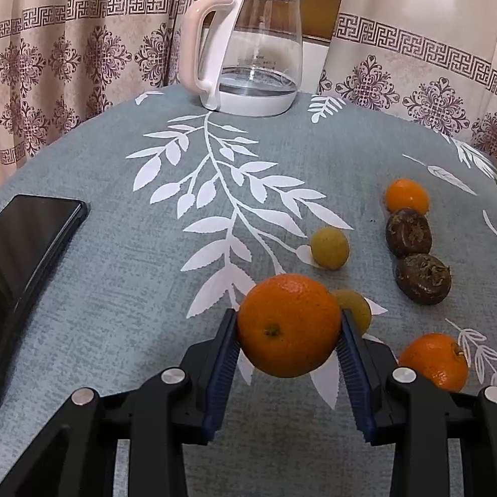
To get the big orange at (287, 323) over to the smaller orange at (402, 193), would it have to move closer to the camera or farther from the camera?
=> Farther
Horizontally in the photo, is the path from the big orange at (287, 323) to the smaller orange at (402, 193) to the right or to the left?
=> Right
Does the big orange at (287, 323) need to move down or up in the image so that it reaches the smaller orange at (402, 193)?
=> Up
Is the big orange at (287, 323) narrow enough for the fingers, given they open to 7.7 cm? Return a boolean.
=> True
